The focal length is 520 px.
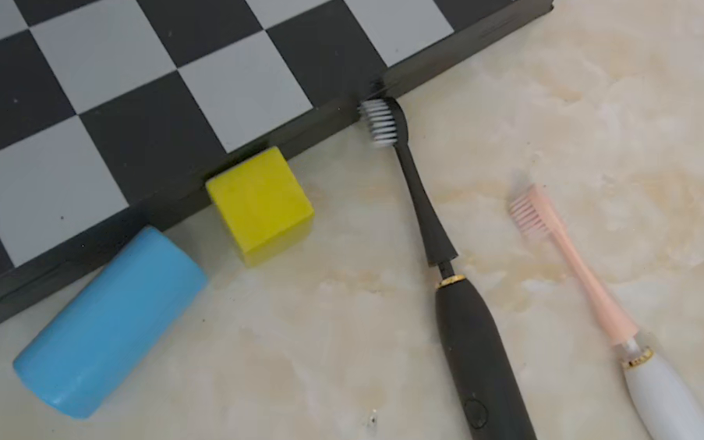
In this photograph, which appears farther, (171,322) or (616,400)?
(616,400)

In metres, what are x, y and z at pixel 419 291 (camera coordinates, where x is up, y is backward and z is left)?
(-0.028, -0.225, -0.030)

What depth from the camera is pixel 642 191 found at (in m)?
0.253

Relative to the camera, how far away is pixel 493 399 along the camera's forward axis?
0.645 ft

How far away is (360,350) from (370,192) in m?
0.064

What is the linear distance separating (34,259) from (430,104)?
0.167m

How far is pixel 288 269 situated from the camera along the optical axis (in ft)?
0.724

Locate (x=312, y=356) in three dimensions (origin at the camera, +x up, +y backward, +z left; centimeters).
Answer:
(-5.0, -21.3, 1.4)

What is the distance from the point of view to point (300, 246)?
0.734ft

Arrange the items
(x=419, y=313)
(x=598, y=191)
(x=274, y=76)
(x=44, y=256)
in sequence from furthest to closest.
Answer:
(x=598, y=191) > (x=419, y=313) > (x=274, y=76) > (x=44, y=256)

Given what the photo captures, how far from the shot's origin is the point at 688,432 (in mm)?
204

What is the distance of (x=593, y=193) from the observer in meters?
0.249

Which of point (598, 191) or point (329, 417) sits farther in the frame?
point (598, 191)

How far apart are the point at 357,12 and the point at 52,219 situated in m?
0.130

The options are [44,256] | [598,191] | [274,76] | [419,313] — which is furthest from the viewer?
[598,191]

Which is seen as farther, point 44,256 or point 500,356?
point 500,356

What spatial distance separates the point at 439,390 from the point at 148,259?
12.0cm

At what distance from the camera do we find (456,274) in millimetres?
229

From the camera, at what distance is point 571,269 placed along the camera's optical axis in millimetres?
237

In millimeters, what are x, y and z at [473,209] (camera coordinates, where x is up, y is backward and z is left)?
(5, -238, -57)

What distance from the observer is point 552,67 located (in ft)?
0.871

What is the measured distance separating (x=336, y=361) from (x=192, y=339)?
0.181 feet

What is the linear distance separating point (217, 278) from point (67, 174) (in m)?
0.063
